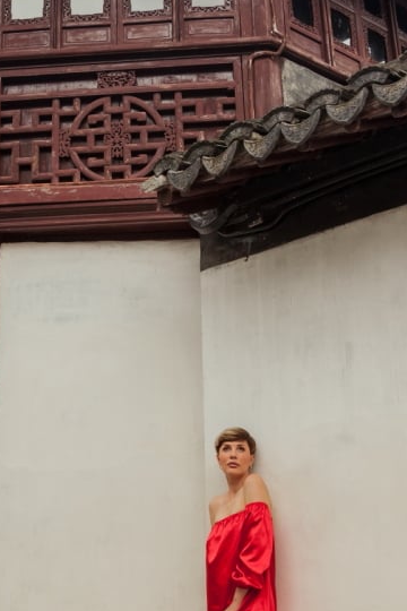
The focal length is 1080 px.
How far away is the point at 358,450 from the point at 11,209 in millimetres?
2885

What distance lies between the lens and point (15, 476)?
661 cm

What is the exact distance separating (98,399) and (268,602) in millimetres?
1858

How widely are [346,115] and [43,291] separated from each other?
2.63 meters

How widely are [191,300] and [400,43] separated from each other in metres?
3.29

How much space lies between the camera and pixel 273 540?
219 inches

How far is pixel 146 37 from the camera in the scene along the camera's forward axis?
7.42 metres

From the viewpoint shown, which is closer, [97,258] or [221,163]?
[221,163]

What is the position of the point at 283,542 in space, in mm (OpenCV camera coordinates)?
(406, 1215, 5585)

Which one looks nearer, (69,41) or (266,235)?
(266,235)

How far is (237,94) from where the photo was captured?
7236 mm

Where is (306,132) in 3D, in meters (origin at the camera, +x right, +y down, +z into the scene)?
(0.50, -0.84, 5.26)

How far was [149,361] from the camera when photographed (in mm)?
6722

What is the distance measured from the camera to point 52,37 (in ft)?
24.4

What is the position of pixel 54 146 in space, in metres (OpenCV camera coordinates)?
(-0.99, -1.06, 7.14)

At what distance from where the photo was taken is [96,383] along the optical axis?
6.73m

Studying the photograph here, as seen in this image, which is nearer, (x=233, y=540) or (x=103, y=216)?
(x=233, y=540)

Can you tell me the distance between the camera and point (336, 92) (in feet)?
17.3

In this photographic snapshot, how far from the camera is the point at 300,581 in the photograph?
5.46 m

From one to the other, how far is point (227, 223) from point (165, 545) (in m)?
1.94

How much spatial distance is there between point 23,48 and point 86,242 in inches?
60.4
